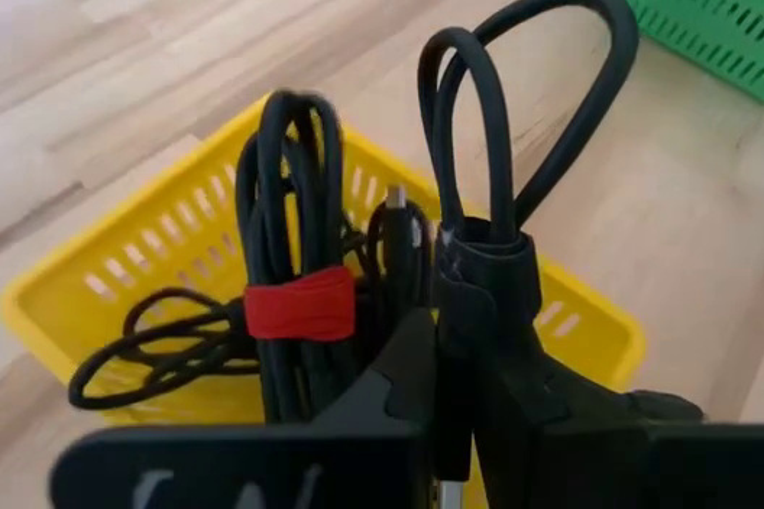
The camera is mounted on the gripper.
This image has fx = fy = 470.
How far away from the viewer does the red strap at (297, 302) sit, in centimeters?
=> About 11.8 centimeters.
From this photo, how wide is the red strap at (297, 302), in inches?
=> Somewhere near 0.6 inches.
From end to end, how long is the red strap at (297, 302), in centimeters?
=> Looks like 2.8 centimeters.
